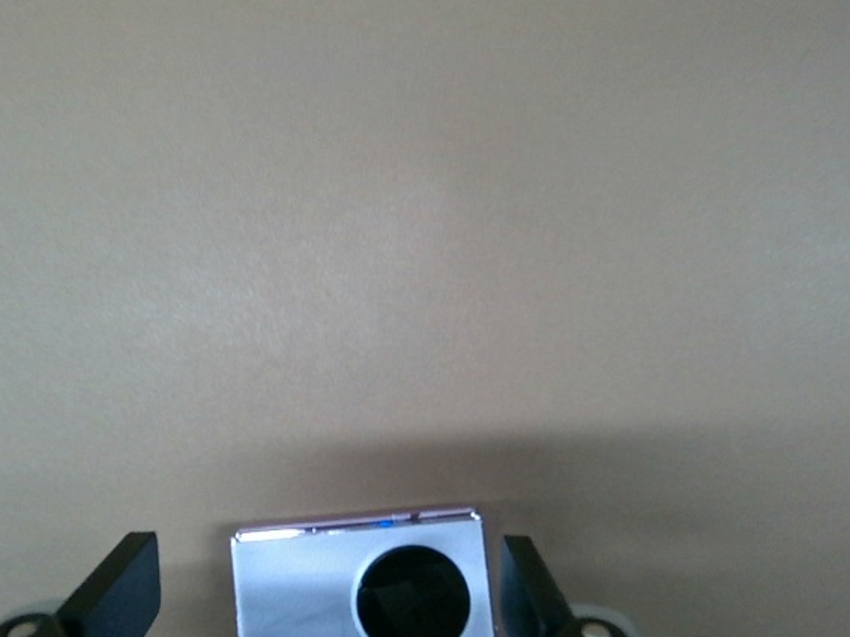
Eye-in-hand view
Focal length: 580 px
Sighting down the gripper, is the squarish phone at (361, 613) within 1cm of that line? No.
